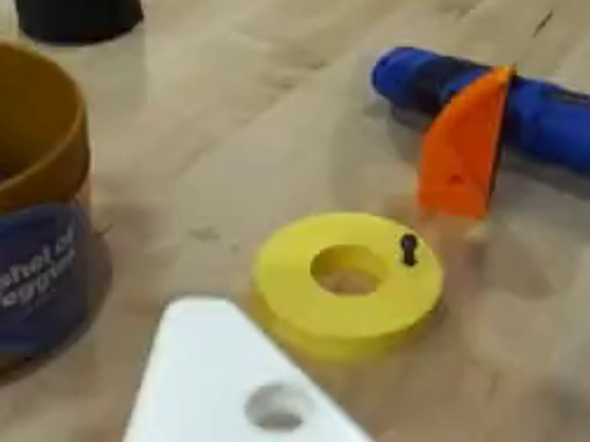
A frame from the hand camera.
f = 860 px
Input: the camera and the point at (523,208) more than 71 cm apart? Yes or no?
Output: no
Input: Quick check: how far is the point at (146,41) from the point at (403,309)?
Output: 32.6 cm
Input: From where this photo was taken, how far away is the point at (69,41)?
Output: 60.8 cm
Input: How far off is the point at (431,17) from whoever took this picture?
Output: 66.4 cm
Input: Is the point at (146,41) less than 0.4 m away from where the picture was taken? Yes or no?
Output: no
